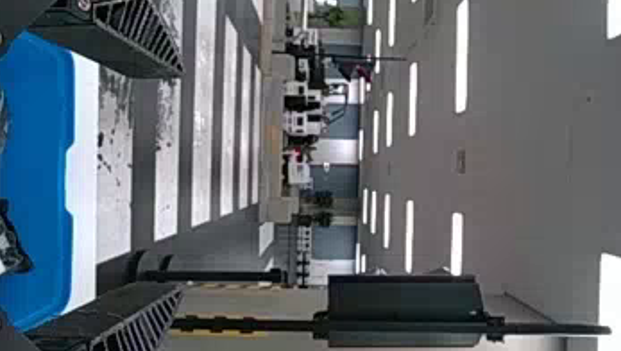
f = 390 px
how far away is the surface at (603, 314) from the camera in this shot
6.7 feet.
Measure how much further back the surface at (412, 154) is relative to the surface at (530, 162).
12.8 feet.
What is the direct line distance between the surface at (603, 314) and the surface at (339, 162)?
33.5 feet.
